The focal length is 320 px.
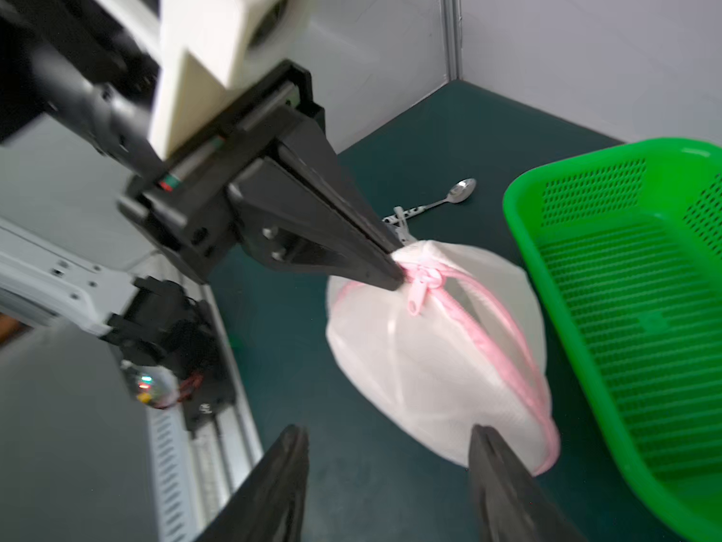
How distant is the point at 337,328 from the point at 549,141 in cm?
61.0

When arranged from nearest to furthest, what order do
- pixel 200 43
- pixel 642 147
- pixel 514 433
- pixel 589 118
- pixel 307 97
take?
pixel 200 43, pixel 514 433, pixel 307 97, pixel 642 147, pixel 589 118

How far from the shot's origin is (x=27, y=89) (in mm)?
157

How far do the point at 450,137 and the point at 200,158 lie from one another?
65.0 cm

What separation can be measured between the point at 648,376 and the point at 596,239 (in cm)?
18.4

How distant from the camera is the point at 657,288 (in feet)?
1.242

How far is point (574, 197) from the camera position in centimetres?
41.9

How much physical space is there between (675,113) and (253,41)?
664 mm

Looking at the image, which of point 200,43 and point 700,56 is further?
point 700,56

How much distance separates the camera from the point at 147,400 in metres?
0.472

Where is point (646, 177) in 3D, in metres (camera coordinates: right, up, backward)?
(0.381, 0.116, -0.399)

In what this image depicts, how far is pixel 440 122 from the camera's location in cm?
72.2

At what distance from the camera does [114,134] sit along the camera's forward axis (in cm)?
14.2

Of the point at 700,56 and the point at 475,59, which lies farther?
the point at 475,59

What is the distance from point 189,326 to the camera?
1.483 ft

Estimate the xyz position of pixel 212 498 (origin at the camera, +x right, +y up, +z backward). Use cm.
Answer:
(-17.4, -25.1, -40.4)

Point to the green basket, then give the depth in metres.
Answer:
(516, 215), 0.376 metres

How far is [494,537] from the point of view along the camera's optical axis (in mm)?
81
